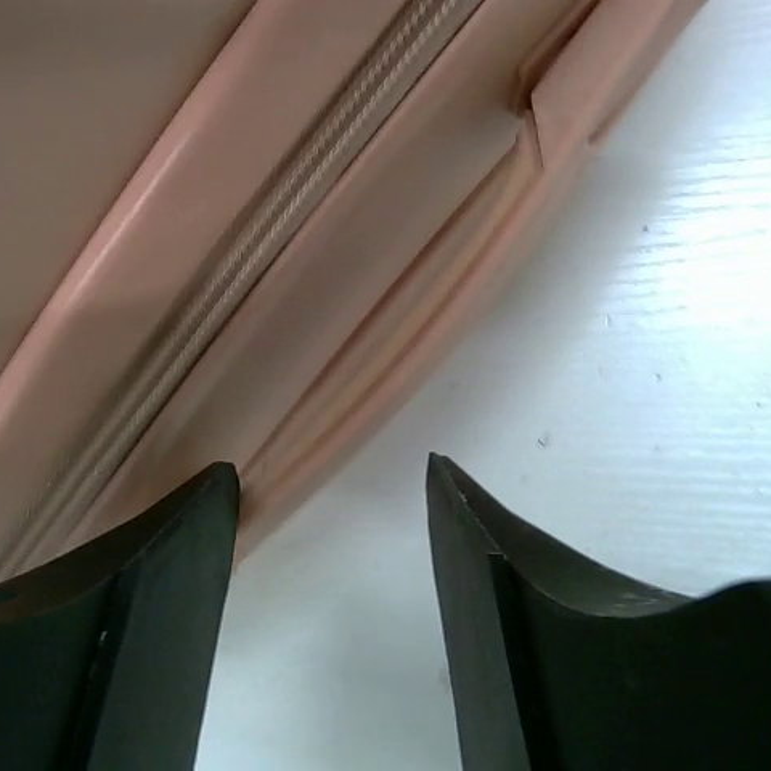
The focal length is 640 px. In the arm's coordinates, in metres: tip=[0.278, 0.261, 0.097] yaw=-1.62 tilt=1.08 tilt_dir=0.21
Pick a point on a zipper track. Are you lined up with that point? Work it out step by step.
Zipper track: at (424, 24)
Going straight down, the gripper lands at: (432, 474)
Error right in the picture ≈ 0.039 m
Error up in the picture ≈ 0.073 m
Picture right, in the arm's axes = (cos(yaw), sin(yaw)) = (cos(-1.62), sin(-1.62)) = (-0.049, -0.999)
Picture up, in the arm's axes = (-sin(yaw), cos(yaw)) = (0.999, -0.049)
Move = error right * picture right + error up * picture up = 0.039 * (-0.049, -0.999) + 0.073 * (0.999, -0.049) = (0.071, -0.043) m
Target = tip + move = (0.278, 0.261) + (0.071, -0.043) = (0.349, 0.218) m
Distance to move = sqrt(0.071^2 + (-0.043)^2) = 0.083 m
Lined up (within 0.02 m)? 0.083 >= 0.02, so no
